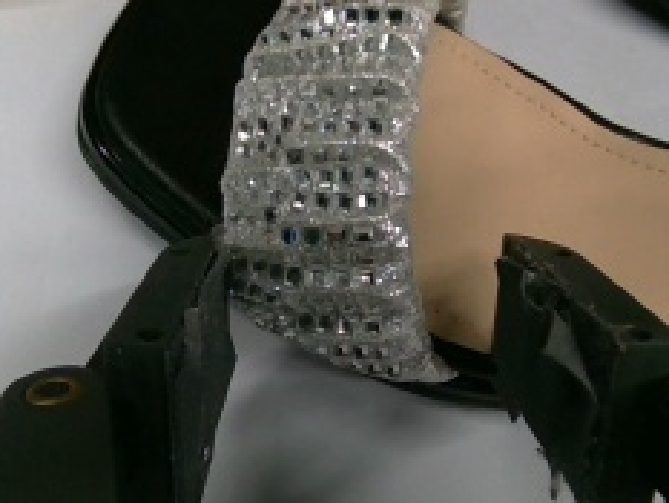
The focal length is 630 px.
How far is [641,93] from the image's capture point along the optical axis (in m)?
0.175

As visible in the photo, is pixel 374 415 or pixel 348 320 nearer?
pixel 348 320

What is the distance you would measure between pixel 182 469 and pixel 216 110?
0.081 metres

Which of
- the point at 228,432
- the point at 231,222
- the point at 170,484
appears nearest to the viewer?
the point at 170,484

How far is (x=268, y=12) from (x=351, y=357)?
0.283ft

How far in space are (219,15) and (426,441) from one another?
4.09 inches

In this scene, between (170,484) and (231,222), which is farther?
(231,222)

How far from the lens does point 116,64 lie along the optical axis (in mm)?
132

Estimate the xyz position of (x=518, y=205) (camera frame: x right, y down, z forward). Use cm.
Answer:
(3.7, -0.9, 12.6)

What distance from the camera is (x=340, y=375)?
0.124 metres

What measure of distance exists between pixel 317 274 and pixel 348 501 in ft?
0.147

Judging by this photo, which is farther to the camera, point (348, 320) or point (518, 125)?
point (518, 125)

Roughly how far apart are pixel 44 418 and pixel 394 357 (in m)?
0.054

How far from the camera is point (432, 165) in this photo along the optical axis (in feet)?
0.397

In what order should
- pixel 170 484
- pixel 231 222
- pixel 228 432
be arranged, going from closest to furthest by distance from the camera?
1. pixel 170 484
2. pixel 231 222
3. pixel 228 432

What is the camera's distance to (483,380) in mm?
111

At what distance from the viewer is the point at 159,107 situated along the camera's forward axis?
0.420 ft

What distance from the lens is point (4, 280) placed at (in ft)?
0.404

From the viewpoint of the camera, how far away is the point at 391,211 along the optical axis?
0.087 metres

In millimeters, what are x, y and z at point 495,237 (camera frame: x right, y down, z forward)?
(31, -3, 120)

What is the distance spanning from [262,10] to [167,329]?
101 millimetres

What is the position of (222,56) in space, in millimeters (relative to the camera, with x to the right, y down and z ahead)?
(-25, -43, 138)

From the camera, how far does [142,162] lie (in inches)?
4.83
